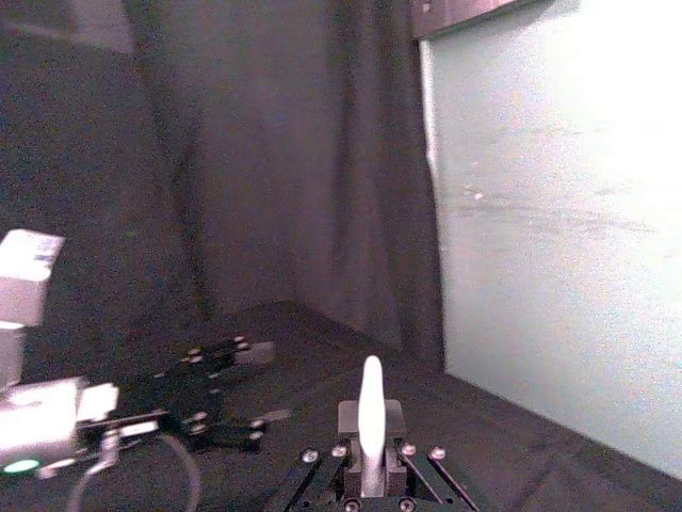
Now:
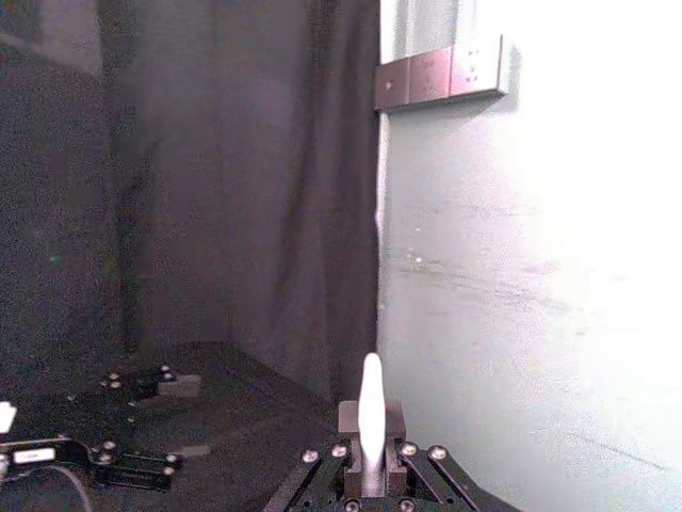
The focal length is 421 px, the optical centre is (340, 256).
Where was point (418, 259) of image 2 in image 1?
[477, 195]
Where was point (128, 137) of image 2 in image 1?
[170, 111]
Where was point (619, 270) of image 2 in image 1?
out of view
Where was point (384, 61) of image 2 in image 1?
out of view
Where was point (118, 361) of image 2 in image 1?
[199, 329]
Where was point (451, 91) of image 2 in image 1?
[497, 1]
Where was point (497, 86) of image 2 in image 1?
out of view
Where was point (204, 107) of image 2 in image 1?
[237, 67]
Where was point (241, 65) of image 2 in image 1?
[267, 15]
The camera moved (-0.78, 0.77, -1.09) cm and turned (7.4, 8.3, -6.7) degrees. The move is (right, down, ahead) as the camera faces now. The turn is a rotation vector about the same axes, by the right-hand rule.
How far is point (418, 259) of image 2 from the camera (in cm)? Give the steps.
Same point in image 1: (477, 195)
Lens distortion: small
Corrected for the turn = (477, 195) rotated by (-7.4, -8.3, 6.7) degrees = (414, 263)
Parallax in x = 414 - 418 = -4 px, too small to triangulate
Depth: about 84.6 cm
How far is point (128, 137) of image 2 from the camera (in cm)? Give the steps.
Same point in image 1: (170, 111)
Lens distortion: small
Corrected for the turn = (170, 111) rotated by (-7.4, -8.3, 6.7) degrees = (119, 139)
Parallax in x = 119 - 128 = -9 px, too small to triangulate
Depth: about 68.3 cm
